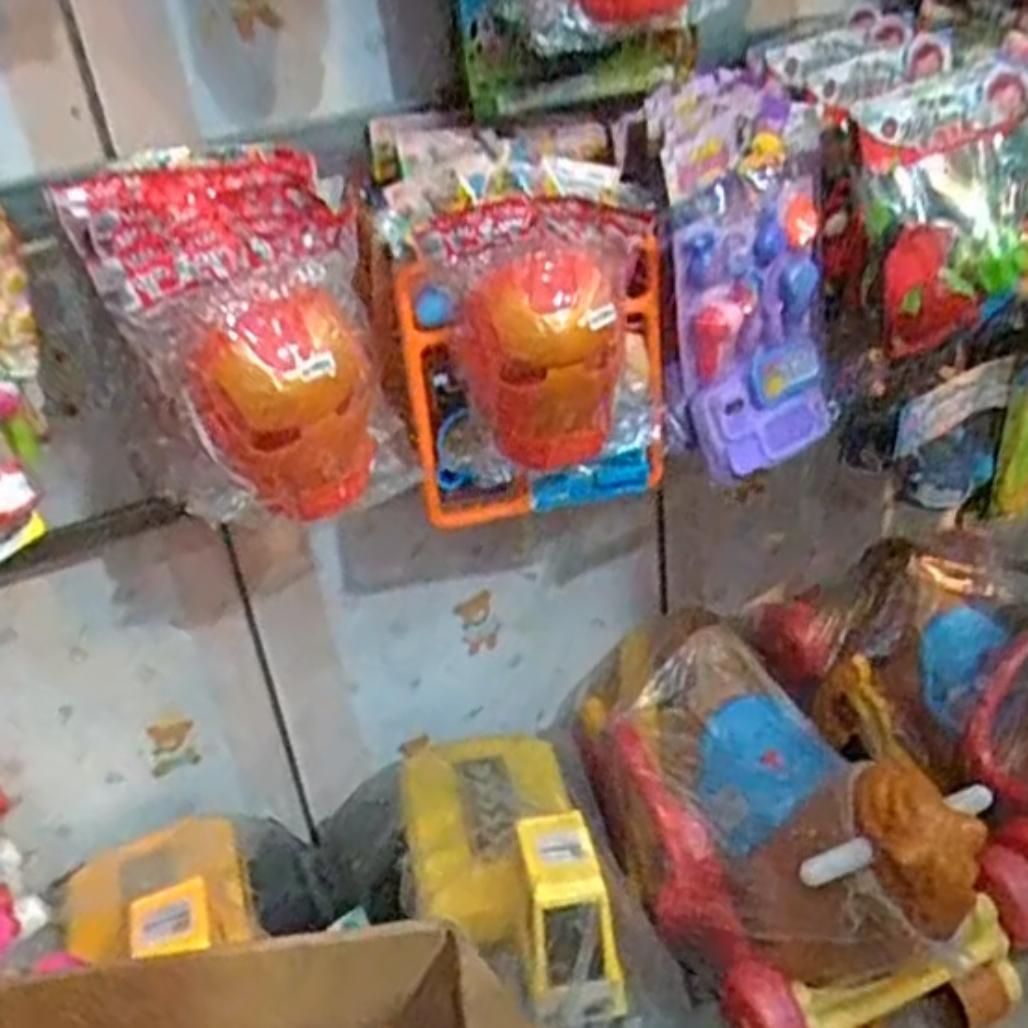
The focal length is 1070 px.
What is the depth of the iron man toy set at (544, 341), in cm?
107.2
